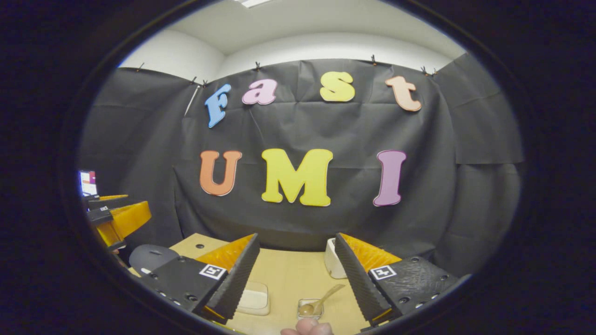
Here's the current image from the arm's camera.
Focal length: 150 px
Distance between the table near <288, 274> and the spot at <371, 142> please
Round it.

approx 81 cm

Work out how far the table near <288, 274> is from the camera's viewpoint. Round it.

Its depth is about 57 cm.

Nearer to camera: the spot at <308, 235>, or the spot at <199, 194>?

The spot at <308, 235>.

Say which is more distant from the camera: the spot at <371, 142> or the spot at <261, 224>.

The spot at <261, 224> is the more distant one.

How far from the camera would you say the spot at <230, 146> is? Round it.

Roughly 85 cm.

